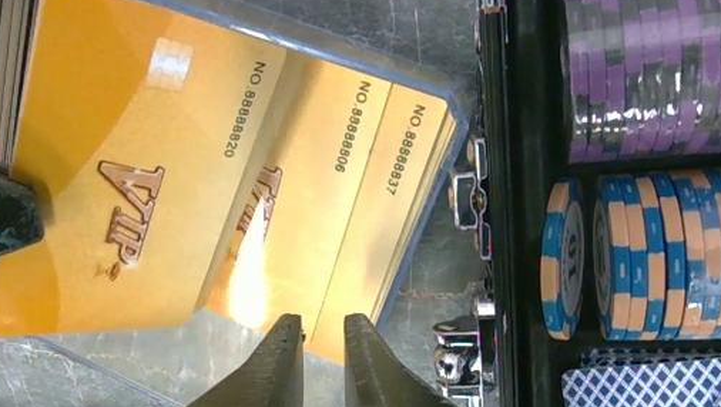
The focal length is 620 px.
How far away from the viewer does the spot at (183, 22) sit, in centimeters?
13.3 cm

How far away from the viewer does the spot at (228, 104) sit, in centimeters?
14.9 cm

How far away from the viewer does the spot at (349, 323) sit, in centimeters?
13.3 cm

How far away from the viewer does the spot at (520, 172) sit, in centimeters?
13.8 cm

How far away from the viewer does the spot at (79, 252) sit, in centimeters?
14.1 cm

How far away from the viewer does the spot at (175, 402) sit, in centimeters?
22.4 cm

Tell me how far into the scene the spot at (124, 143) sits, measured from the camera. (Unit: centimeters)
13.6 cm

